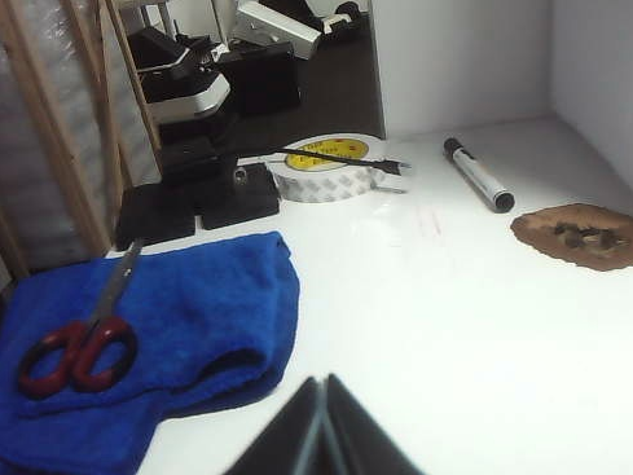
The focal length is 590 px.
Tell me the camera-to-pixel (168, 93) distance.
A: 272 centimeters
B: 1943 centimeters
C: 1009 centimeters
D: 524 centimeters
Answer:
A
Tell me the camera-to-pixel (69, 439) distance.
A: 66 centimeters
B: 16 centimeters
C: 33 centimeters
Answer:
C
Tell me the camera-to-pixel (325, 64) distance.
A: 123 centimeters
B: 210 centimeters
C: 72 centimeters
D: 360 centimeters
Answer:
D
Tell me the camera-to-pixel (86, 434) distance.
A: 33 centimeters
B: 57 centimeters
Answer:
A
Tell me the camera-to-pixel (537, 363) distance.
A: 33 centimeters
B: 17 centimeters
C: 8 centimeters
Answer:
A
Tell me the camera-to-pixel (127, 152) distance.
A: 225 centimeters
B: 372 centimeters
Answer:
A
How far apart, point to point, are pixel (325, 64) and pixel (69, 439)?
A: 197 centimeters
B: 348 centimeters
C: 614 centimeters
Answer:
B
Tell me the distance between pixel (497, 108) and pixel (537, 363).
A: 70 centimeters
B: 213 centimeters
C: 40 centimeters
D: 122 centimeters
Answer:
C
